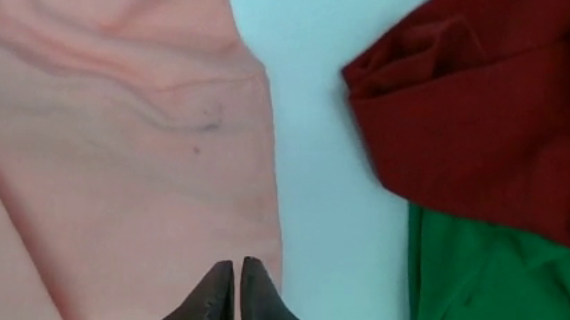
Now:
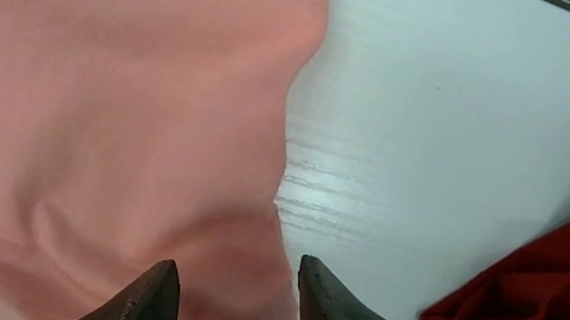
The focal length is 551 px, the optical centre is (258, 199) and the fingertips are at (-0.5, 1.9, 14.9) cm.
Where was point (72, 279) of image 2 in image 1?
[49, 41]
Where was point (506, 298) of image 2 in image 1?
[407, 47]
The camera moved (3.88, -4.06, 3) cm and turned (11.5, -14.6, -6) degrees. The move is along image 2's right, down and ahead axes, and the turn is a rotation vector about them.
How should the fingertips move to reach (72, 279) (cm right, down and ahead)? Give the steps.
In image 1: (49, 41)
Lens distortion: small
Corrected for the turn = (49, 41) rotated by (-11.5, 14.6, 6) degrees = (213, 149)
Parallax in x = 213 - 72 = 141 px
Pixels from centre = 213 - 258 = -45 px
Depth = (focal length * move right - pixels from centre * move ahead) / parallax = (551 * 3.88 - (-45) * 3) / 141 = (2137.88 - (-135)) / 141 = 2272.88 / 141 = 16.1 cm
Right of the camera = (x - centre x) * depth / focal length = (72 - 258) * 16.1 / 551 = -5.4 cm
Down from the camera = (y - centre y) * depth / focal length = (279 - 199) * 16.1 / 551 = 2.3 cm
Offset = (right, down, depth) - fingertips = (-5.4, 2.3, 16.1) - (-0.5, 1.9, 14.9) = (-4.9, 0.4, 1.2) cm
Between the fingers? maybe
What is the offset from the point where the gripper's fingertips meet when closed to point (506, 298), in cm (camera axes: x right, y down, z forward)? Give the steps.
In image 1: (407, 47)
Lens distortion: small
Corrected for the turn = (407, 47) rotated by (-11.5, 14.6, 6) degrees = (576, 177)
Parallax in y = 177 - 298 = -121 px
Pixels from centre = 177 - 199 = -22 px
Depth = (focal length * move down - pixels from centre * move ahead) / parallax = (551 * (-4.06) - (-22) * 3) / (-121) = (-2237.06 - (-66)) / (-121) = -2171.06 / (-121) = 17.9 cm
Right of the camera ~ 8.2 cm
Down from the camera ~ 3.3 cm
Offset = (right, down, depth) - fingertips = (8.2, 3.3, 17.9) - (-0.5, 1.9, 14.9) = (8.7, 1.4, 3.0) cm
Between the fingers? no
